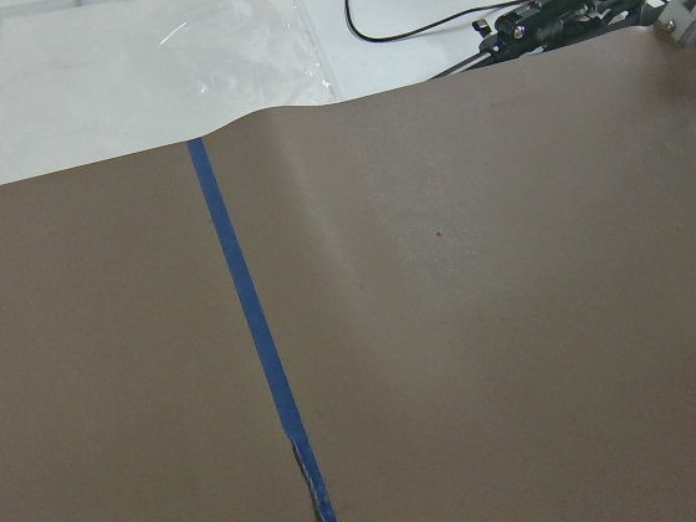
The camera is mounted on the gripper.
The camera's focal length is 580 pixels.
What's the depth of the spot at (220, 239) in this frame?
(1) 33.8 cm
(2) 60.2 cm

1

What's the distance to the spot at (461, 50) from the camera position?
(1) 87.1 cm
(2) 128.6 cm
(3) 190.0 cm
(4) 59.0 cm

4

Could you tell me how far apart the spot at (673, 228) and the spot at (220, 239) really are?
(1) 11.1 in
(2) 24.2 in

1

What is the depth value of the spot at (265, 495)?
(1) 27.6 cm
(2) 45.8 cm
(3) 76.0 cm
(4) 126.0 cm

1

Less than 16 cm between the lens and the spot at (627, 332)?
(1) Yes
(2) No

2

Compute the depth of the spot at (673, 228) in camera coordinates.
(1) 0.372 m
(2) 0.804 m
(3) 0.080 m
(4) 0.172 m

1

